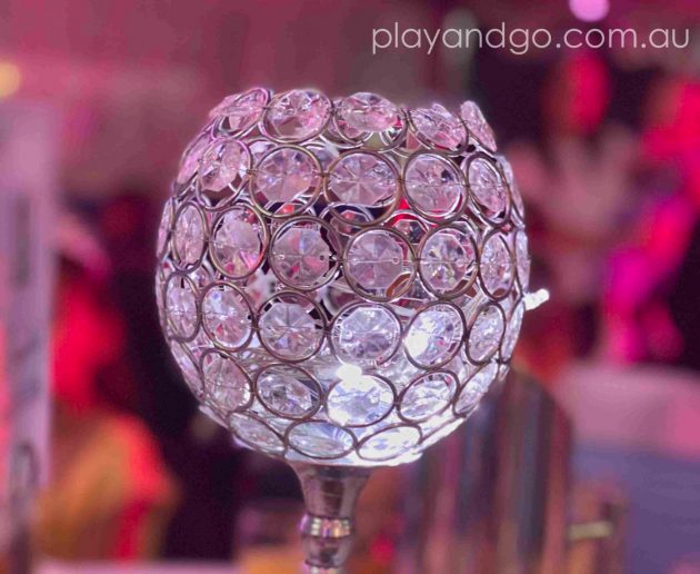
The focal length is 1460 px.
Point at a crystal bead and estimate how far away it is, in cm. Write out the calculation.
Position in the image: (238, 241)
Edges: (235, 277), (241, 205)
Size in pixels = √((241 − 235)² + (277 − 205)²) = 72 px
Actual size ≈ 1.9 cm
Distance = focal length × actual size / size in pixels = 1460 × 1.9 / 72 = 38.5 cm
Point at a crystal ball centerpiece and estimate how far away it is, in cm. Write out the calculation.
Position in the image: (340, 271)
Edges: (340, 98), (343, 465)
Size in pixels = √((343 − 340)² + (465 − 98)²) = 367 px
Actual size ≈ 10.0 cm
Distance = focal length × actual size / size in pixels = 1460 × 10.0 / 367 = 39.8 cm
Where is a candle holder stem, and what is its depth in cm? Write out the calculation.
Position in the image: (329, 514)
Edges: (323, 573), (332, 466)
Size in pixels = √((332 − 323)² + (573 − 466)²) = 107 px
Actual size ≈ 3.1 cm
Distance = focal length × actual size / size in pixels = 1460 × 3.1 / 107 = 42.3 cm
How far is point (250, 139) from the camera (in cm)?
40.3
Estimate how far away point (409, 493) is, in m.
0.562
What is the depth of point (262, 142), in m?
0.400
